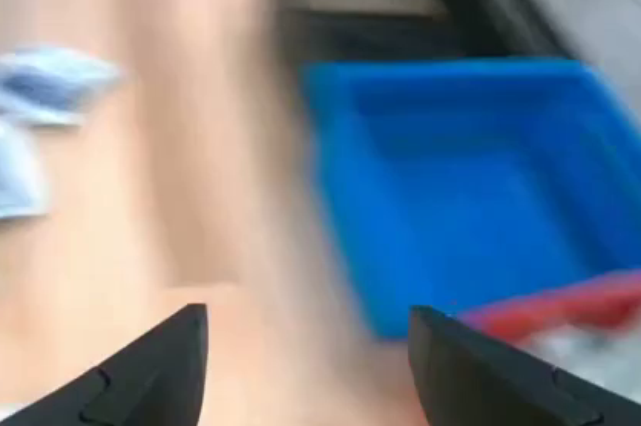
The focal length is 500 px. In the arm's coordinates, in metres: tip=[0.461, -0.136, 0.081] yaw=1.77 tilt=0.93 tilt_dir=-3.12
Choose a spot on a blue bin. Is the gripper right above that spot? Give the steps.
Blue bin: pixel (500, 192)
Going straight down, the gripper lands at: (233, 413)
Offset right in the image ≈ 0.141 m
Offset up in the image ≈ 0.121 m
Image right, in the arm's axes = (cos(yaw), sin(yaw)) = (cos(1.77), sin(1.77)) = (-0.198, 0.980)
Image up, in the arm's axes = (-sin(yaw), cos(yaw)) = (-0.980, -0.198)
Move = offset right × image right + offset up × image up = 0.141 × (-0.198, 0.980) + 0.121 × (-0.980, -0.198) = (-0.146, 0.114) m
New position = tip + move = (0.461, -0.136) + (-0.146, 0.114) = (0.315, -0.022) m
Distance to move = √((-0.146)² + 0.114²) = 0.185 m
Lined up (within 0.02 m)? 0.185 ≥ 0.02, so no
